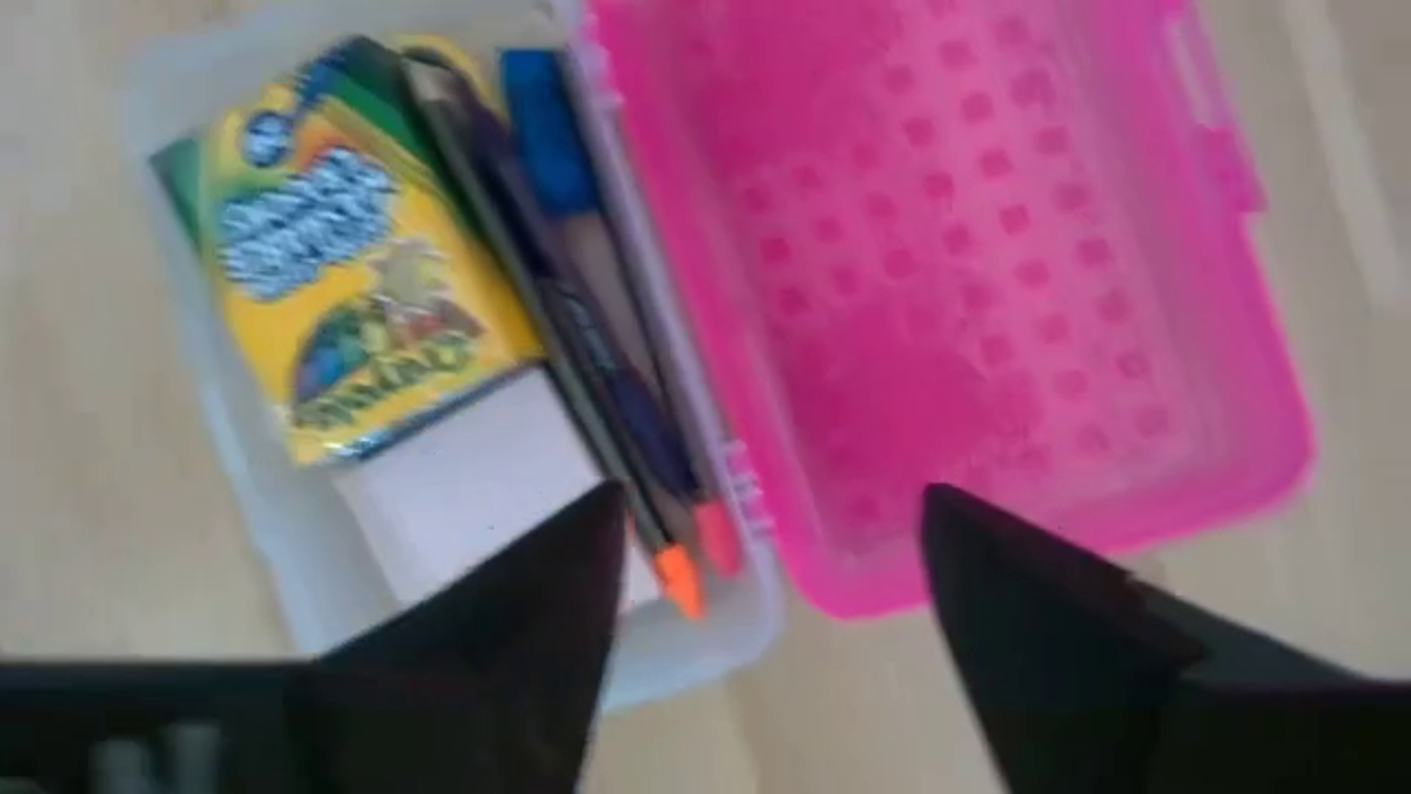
Determine whether the yellow-green crayon box is narrower than 4 cm.
no
I'm about to grab the blue eraser. How wide is it?
1.9 cm
Which has the bigger maximum extent, the blue eraser or the yellow-green crayon box?
the yellow-green crayon box
Which object, the blue eraser or the yellow-green crayon box, has more distance to the camera?
the blue eraser
